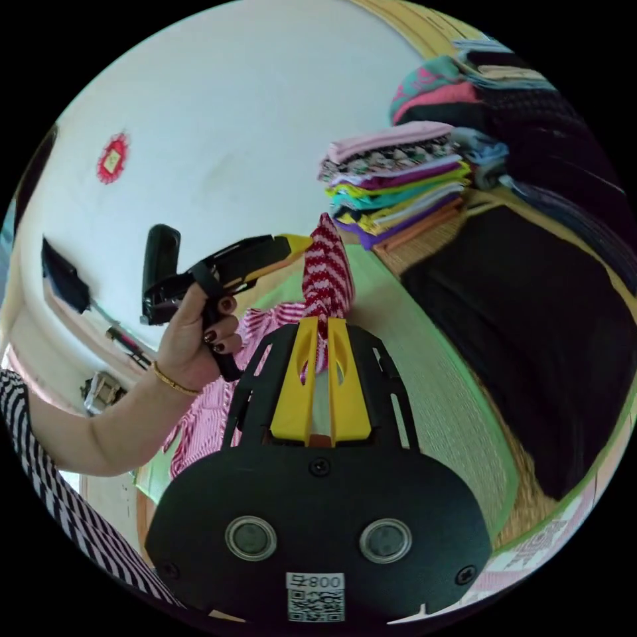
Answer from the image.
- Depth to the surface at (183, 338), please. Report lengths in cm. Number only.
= 14.1
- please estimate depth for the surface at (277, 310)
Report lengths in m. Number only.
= 0.588
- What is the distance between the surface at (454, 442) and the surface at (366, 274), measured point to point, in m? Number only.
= 0.404
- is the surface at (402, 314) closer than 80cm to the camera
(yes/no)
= yes
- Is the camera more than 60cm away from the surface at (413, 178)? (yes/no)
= no
